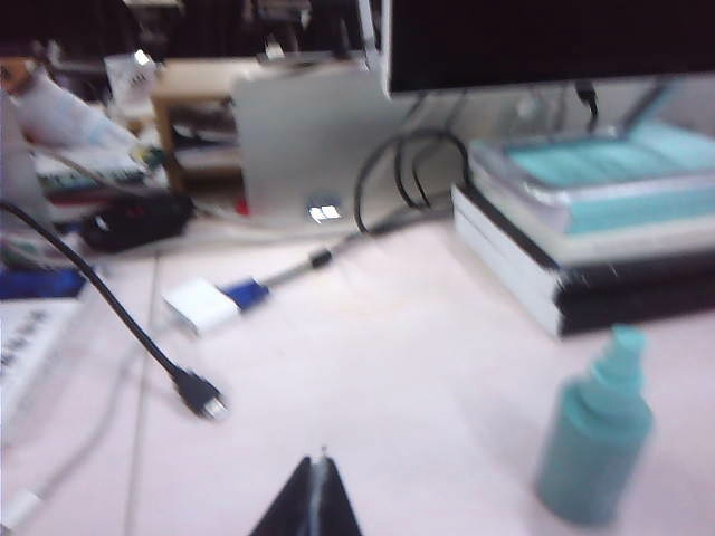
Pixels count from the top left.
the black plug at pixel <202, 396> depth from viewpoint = 34.5 centimeters.
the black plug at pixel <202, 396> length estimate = 4.4 centimeters.
